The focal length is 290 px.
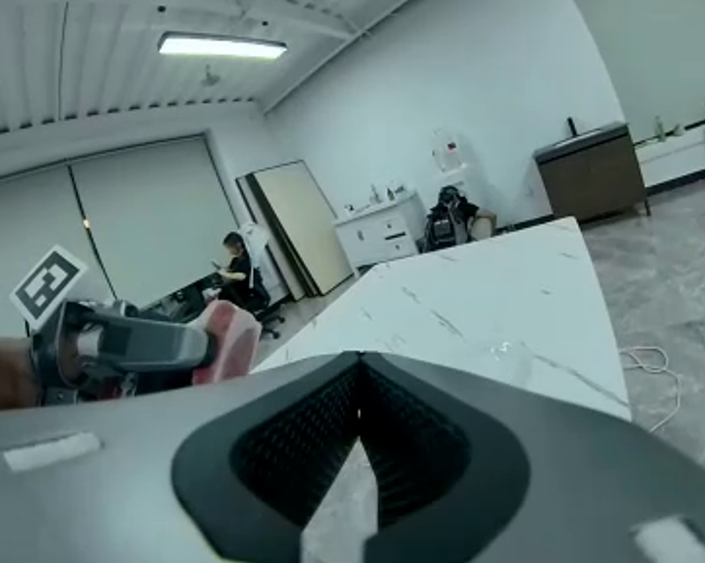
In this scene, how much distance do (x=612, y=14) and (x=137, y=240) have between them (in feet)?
17.690

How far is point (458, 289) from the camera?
2.139 ft

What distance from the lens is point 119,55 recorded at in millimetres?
1680

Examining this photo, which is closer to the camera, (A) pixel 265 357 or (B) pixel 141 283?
(A) pixel 265 357

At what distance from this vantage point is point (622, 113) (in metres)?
1.691

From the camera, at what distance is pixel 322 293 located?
3.796 meters

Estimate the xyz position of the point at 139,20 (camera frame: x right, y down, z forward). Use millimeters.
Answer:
(-1706, -1871, 1399)

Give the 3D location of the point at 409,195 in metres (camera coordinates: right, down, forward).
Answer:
(0.633, -0.928, 3.078)

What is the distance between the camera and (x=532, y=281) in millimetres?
528

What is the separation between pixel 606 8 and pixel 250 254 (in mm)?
4195

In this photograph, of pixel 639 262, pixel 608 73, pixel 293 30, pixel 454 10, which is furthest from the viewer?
pixel 293 30

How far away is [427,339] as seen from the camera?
0.532 metres

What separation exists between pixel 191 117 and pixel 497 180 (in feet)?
12.626

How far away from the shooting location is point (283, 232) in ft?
12.251

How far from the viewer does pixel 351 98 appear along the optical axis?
3129 millimetres

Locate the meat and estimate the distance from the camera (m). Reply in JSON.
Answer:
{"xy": [228, 343], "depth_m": 0.203}

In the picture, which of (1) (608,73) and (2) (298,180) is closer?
(1) (608,73)

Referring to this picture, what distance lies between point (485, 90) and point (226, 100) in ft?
11.404
